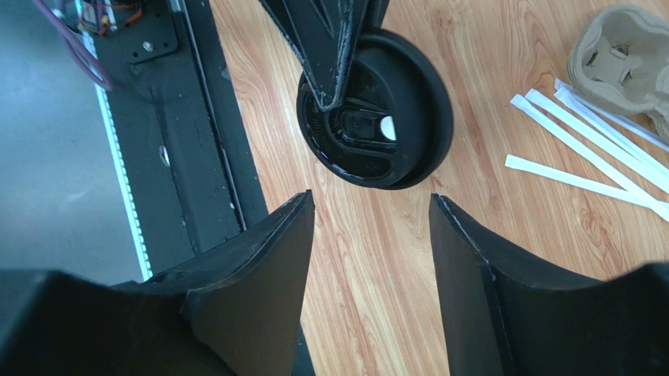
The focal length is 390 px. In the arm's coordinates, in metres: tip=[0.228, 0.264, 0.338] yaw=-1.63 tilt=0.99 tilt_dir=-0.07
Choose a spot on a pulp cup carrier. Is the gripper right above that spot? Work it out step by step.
Pulp cup carrier: pixel (667, 81)
Going straight down, the gripper lands at: (374, 200)
Error right in the image ≈ 0.307 m
Error up in the image ≈ 0.119 m
Image right, in the arm's axes = (cos(yaw), sin(yaw)) = (cos(-1.63), sin(-1.63)) = (-0.059, -0.998)
Image up, in the arm's axes = (-sin(yaw), cos(yaw)) = (0.998, -0.059)
Move = error right × image right + error up × image up = 0.307 × (-0.059, -0.998) + 0.119 × (0.998, -0.059) = (0.101, -0.313) m
Target = tip + move = (0.228, 0.264) + (0.101, -0.313) = (0.329, -0.049) m
Length of the move = √(0.101² + (-0.313)²) = 0.329 m
Lined up (within 0.02 m)? 0.329 ≥ 0.02, so no
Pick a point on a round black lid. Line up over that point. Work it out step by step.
Round black lid: pixel (381, 130)
Going straight down, the gripper lands at: (374, 200)
Error right in the image ≈ 0.005 m
Error up in the image ≈ 0.034 m
Image right, in the arm's axes = (cos(yaw), sin(yaw)) = (cos(-1.63), sin(-1.63)) = (-0.059, -0.998)
Image up, in the arm's axes = (-sin(yaw), cos(yaw)) = (0.998, -0.059)
Move = error right × image right + error up × image up = 0.005 × (-0.059, -0.998) + 0.034 × (0.998, -0.059) = (0.034, -0.007) m
Target = tip + move = (0.228, 0.264) + (0.034, -0.007) = (0.262, 0.257) m
Length of the move = √(0.034² + (-0.007)²) = 0.035 m
Lined up before the move (within 0.02 m)? 0.035 ≥ 0.02, so no
